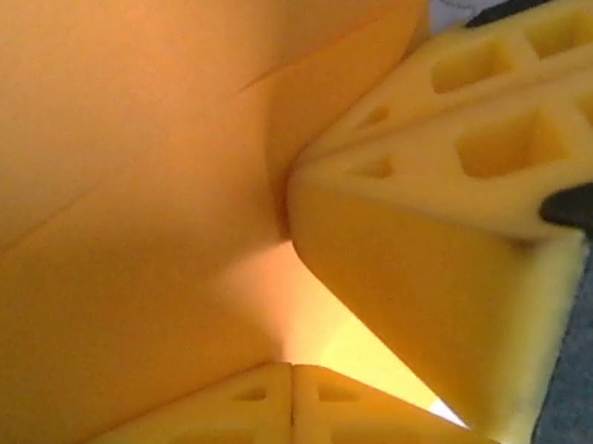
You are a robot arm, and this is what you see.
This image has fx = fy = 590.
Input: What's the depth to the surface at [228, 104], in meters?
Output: Approximately 0.070 m.
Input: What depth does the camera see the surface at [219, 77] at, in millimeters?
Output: Approximately 68 mm.
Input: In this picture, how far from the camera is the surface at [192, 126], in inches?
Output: Approximately 2.6 in.
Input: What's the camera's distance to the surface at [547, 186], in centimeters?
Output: Approximately 5.4 cm.
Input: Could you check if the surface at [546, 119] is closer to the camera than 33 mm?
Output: No.
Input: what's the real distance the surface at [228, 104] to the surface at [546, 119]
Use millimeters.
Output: Approximately 36 mm.
